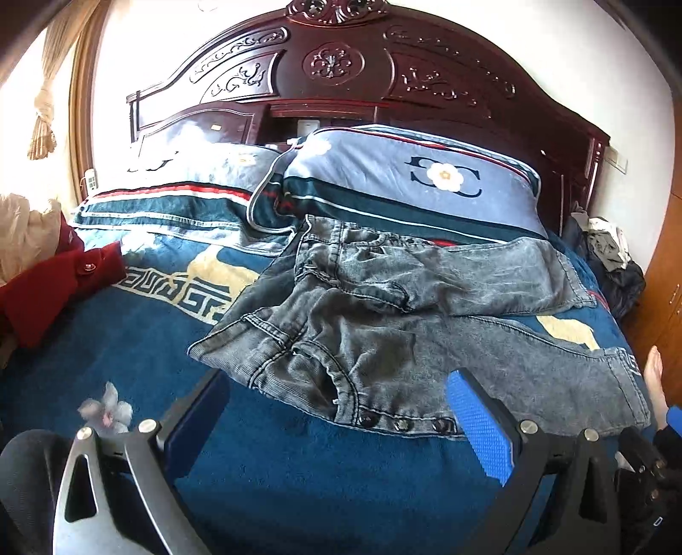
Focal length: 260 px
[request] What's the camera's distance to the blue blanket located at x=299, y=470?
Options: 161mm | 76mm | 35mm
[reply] 161mm
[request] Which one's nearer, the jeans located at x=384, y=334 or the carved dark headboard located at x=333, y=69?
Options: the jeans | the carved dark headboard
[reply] the jeans
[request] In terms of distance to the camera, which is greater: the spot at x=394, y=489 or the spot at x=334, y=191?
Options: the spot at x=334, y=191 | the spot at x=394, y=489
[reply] the spot at x=334, y=191
